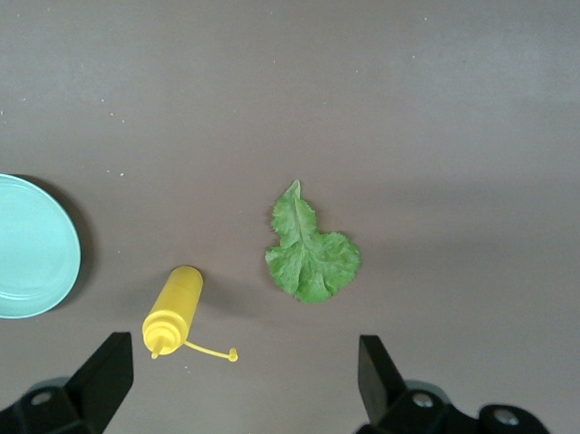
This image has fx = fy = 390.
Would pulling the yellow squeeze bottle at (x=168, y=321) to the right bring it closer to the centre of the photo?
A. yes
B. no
A
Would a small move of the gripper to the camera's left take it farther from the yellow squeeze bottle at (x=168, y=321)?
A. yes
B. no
B
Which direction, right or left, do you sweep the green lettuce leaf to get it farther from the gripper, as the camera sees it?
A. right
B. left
A
